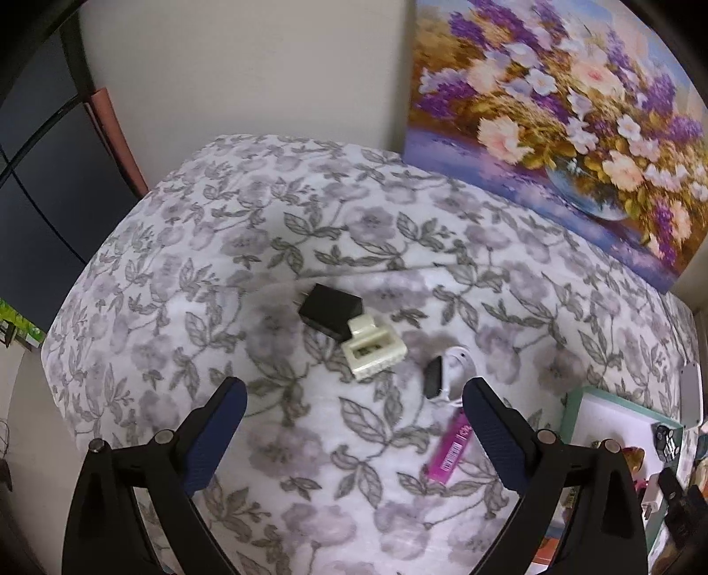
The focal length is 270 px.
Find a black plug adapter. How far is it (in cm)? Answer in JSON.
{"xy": [325, 310], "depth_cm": 25.5}
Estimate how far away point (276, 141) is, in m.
0.486
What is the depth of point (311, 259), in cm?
32.0
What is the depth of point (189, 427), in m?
0.071
